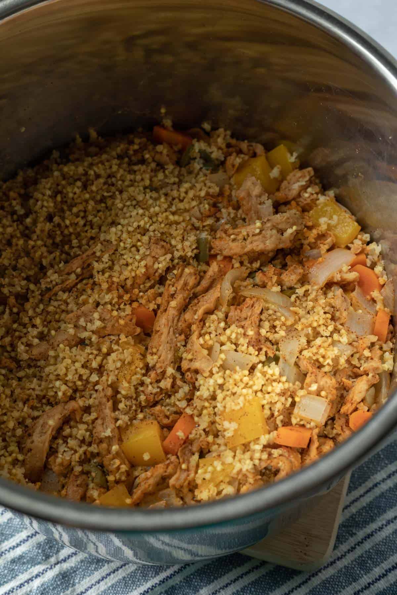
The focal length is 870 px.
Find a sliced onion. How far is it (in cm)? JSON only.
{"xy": [272, 299], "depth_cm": 46.2}
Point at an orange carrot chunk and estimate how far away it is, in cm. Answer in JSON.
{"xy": [178, 434], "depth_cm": 43.1}
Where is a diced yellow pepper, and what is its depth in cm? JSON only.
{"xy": [336, 222], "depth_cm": 48.7}
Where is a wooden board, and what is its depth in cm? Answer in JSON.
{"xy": [306, 534], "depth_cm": 45.0}
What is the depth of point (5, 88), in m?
0.455
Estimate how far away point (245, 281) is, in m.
0.476
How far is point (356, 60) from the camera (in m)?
0.423
